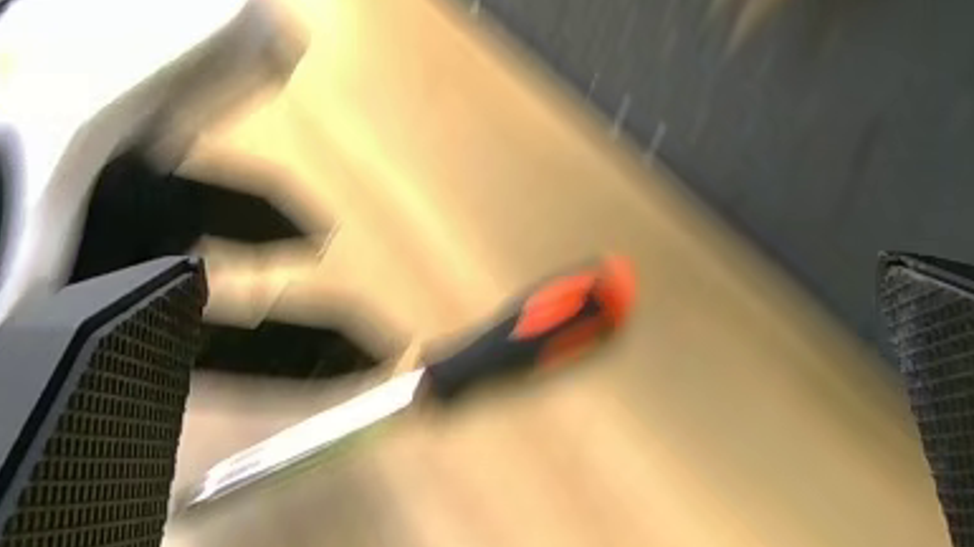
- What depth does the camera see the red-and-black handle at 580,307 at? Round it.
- Somewhere near 15 inches.
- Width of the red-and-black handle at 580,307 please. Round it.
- The red-and-black handle at 580,307: about 1 inch.
